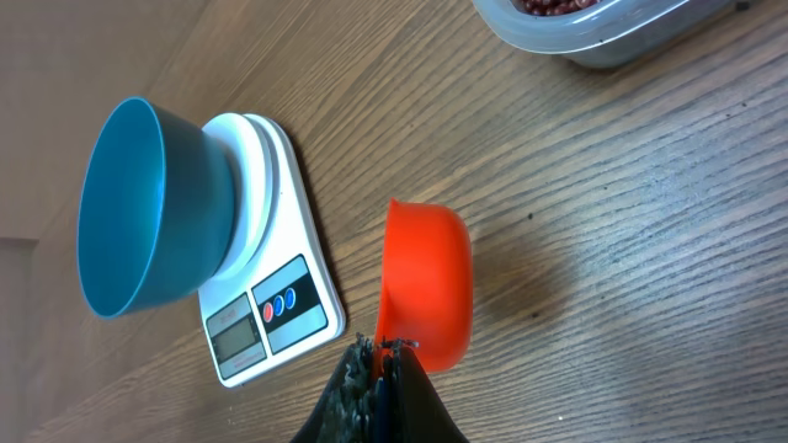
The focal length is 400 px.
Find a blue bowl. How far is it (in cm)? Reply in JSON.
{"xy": [165, 225], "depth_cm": 25.3}
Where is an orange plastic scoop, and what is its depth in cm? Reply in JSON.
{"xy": [425, 315], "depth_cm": 12.4}
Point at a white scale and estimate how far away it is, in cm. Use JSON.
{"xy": [269, 300], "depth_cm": 30.5}
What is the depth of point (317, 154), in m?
0.322
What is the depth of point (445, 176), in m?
0.247
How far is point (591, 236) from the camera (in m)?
0.193
